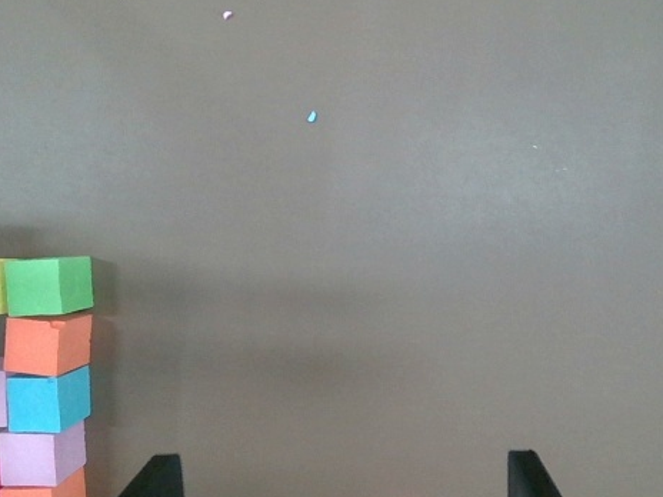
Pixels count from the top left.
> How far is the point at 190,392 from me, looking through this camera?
That's 66 centimetres.
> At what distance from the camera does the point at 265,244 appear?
Close to 64 centimetres.
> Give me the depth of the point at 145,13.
The camera is 64 centimetres from the point at 145,13.
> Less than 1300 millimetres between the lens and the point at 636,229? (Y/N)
Y
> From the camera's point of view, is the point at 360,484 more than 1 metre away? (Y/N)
N
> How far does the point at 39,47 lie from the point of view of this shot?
It's 66 centimetres away.
